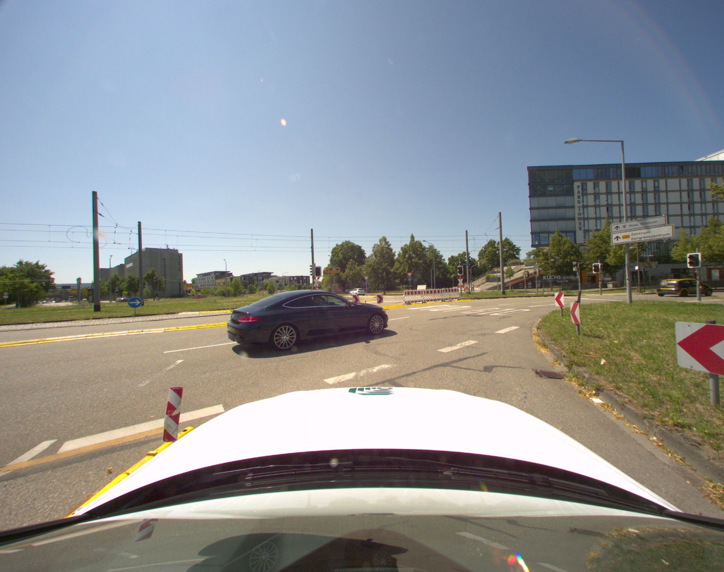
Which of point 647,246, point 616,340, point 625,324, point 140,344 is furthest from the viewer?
point 647,246

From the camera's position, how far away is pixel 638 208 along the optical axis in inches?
2540

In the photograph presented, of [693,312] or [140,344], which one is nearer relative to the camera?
[140,344]

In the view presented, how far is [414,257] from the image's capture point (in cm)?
5444

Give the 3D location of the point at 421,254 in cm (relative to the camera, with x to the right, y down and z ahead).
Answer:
(1146, -630, 5763)

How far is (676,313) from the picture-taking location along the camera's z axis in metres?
10.5

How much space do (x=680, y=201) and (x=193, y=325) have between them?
329 ft

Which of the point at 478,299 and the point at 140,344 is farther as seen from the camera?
the point at 478,299

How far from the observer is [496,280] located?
67986 millimetres

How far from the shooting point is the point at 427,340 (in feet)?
23.9

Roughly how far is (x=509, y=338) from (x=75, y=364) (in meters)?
10.0

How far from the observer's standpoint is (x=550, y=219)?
2529 inches

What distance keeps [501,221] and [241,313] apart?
94.2 feet

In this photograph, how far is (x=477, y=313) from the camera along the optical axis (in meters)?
13.3

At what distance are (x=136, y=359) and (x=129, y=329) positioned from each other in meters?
6.27

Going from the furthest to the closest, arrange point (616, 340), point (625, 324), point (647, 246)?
point (647, 246) > point (625, 324) > point (616, 340)

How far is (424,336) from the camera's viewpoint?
7.81m

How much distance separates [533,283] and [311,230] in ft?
183

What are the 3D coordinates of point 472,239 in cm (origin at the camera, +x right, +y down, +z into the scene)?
(1330, -566, 3430)

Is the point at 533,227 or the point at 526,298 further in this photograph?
the point at 533,227

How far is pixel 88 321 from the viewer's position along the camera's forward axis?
13232mm

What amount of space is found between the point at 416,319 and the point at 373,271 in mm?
48649

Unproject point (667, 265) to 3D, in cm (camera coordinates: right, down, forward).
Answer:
(7134, -450, 6441)
